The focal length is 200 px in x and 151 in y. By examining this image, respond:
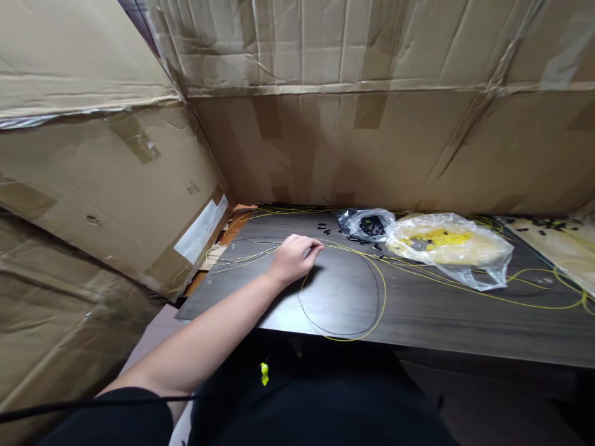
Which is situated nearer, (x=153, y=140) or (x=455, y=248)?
(x=153, y=140)

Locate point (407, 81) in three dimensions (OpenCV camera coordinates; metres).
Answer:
(0.203, -0.344, 0.352)

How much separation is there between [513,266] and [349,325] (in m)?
0.473

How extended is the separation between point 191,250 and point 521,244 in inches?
32.36

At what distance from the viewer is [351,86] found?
1.233ft

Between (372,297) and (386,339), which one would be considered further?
(372,297)

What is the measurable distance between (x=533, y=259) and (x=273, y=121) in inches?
30.07

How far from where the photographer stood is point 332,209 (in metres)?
0.656

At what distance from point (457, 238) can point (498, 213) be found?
0.241m

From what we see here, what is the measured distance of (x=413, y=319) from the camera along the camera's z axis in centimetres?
33.2

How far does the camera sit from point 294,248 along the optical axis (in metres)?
0.368

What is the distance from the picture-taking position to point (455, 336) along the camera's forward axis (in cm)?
30.0

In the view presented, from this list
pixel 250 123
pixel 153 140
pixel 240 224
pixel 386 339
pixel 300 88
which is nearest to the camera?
pixel 386 339

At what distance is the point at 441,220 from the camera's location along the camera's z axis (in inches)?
19.39

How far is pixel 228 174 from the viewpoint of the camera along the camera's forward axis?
2.051 ft

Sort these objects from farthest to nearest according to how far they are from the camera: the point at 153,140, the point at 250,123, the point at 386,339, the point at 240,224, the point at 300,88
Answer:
the point at 240,224
the point at 250,123
the point at 300,88
the point at 153,140
the point at 386,339

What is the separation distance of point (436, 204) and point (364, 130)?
364 mm

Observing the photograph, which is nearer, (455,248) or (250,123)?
(455,248)

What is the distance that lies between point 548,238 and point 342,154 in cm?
60.5

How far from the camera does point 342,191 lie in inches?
23.64

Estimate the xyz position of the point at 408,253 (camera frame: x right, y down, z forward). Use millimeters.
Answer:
(256, 93, 443)

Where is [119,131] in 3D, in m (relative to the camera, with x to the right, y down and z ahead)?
(-0.255, -0.174, 0.291)

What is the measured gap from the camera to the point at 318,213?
25.10 inches
